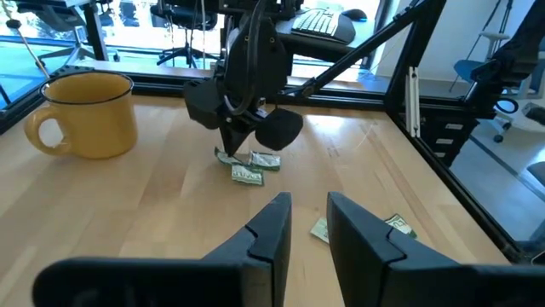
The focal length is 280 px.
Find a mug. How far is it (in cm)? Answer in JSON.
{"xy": [89, 107], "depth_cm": 35.5}
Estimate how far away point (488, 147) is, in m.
2.320
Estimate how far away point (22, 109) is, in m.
0.468
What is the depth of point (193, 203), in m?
0.362
